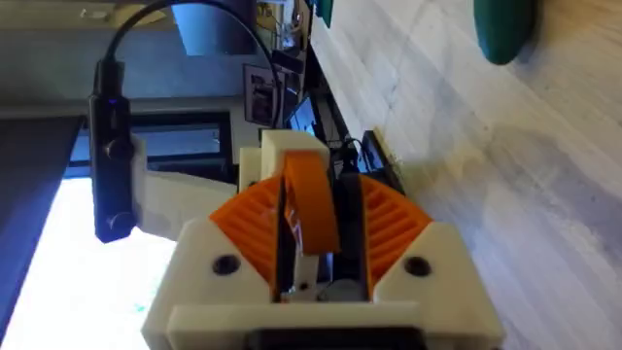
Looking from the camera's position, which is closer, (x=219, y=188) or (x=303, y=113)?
(x=219, y=188)

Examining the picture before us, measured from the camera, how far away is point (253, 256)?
0.14 metres

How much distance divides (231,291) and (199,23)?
180.1 centimetres

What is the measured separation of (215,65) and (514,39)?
2.46 meters

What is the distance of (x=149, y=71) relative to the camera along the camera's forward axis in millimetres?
2379

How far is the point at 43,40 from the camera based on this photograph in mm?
2034

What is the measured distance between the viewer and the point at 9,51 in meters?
2.04

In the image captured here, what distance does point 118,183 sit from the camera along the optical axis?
0.954 feet

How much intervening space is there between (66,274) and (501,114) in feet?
7.65

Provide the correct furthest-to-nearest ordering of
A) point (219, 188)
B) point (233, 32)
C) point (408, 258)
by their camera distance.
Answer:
1. point (233, 32)
2. point (219, 188)
3. point (408, 258)

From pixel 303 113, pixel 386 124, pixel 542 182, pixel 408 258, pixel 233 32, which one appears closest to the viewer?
pixel 408 258

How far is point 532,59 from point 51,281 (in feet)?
7.80

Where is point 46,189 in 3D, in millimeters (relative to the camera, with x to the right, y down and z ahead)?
(-1572, 113, 2068)

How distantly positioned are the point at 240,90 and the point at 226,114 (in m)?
0.20

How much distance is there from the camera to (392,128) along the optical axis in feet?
1.47

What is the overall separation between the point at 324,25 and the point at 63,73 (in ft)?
7.11

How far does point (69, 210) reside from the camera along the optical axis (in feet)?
6.87

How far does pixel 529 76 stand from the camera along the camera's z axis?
23.5 centimetres

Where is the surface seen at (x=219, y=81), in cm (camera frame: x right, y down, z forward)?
(-69.1, -63.6, 254.8)

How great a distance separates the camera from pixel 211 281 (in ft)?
0.41

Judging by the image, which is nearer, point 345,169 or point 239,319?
point 239,319

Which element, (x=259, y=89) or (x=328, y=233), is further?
(x=259, y=89)

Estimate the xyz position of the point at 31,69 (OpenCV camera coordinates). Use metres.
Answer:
(-1.711, -0.606, 2.136)
